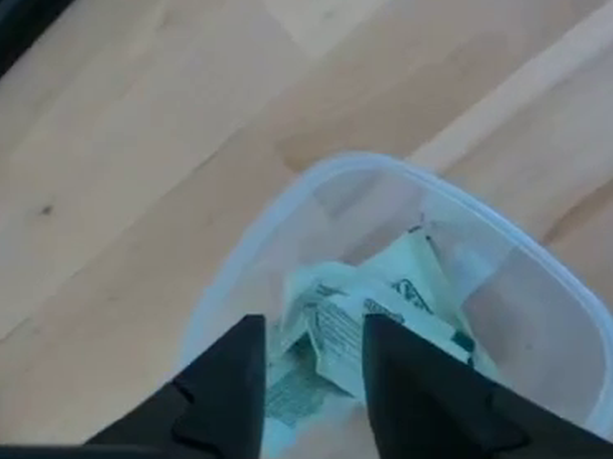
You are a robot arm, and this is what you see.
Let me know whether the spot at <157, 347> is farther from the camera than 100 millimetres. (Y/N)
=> Y
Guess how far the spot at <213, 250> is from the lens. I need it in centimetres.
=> The spot at <213, 250> lies at roughly 20.0 centimetres from the camera.
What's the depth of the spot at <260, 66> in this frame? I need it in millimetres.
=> The distance from the camera to the spot at <260, 66> is 205 millimetres.
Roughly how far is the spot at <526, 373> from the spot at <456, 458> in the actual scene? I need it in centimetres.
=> The distance separating the spot at <526, 373> and the spot at <456, 458> is roughly 11.5 centimetres.
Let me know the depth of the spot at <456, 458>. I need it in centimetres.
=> From the lens, the spot at <456, 458> is about 6.6 centimetres away.
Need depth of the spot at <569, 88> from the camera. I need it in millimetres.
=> The distance from the camera to the spot at <569, 88> is 177 millimetres.
